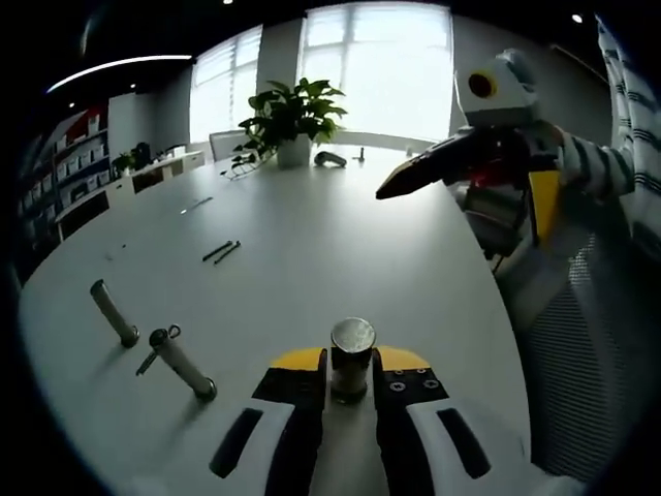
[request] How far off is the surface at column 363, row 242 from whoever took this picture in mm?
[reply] 292 millimetres
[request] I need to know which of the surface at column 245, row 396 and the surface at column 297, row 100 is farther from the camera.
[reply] the surface at column 297, row 100
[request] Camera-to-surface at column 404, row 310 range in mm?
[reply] 191 millimetres
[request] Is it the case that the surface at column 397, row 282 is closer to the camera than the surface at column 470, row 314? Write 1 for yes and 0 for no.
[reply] 0
